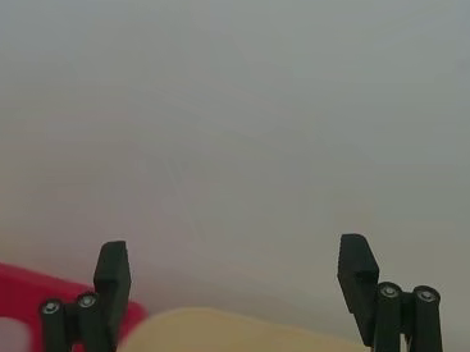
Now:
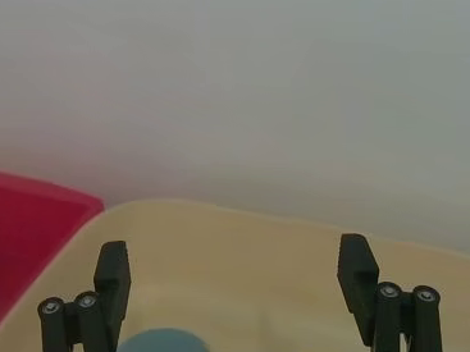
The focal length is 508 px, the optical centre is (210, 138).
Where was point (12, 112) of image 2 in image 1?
[58, 222]
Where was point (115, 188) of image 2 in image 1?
[142, 298]
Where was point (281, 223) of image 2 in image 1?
[299, 339]
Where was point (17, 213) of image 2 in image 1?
hidden
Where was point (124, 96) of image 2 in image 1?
[164, 217]
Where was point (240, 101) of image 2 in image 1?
[264, 230]
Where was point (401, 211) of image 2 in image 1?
hidden
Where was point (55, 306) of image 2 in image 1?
on the gripper
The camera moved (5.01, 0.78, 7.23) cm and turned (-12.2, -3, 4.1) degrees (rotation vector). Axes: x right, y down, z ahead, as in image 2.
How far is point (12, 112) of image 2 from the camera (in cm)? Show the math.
Match in image 1: (58, 222)
Lens distortion: small
Corrected for the turn = (58, 222) rotated by (12.2, 3, -4.1) degrees = (91, 122)
Disparity in x = 91 - 12 = 79 px
Pixels from centre = 91 - 210 = -119 px
Depth = (focal length · move right - pixels from centre · move ahead) / disparity = (508 · 5.01 - (-119) · 7.23) / 79 = (2545.08 - (-860.37)) / 79 = 3405.45 / 79 = 43.1 cm
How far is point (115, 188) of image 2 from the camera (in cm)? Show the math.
Match in image 1: (142, 298)
Lens distortion: small
Corrected for the turn = (142, 298) rotated by (12.2, 3, -4.1) degrees = (179, 188)
Disparity in x = 179 - 115 = 64 px
Pixels from centre = 179 - 210 = -31 px
Depth = (focal length · move right - pixels from centre · move ahead) / disparity = (508 · 5.01 - (-31) · 7.23) / 64 = (2545.08 - (-224.13)) / 64 = 2769.21 / 64 = 43.3 cm
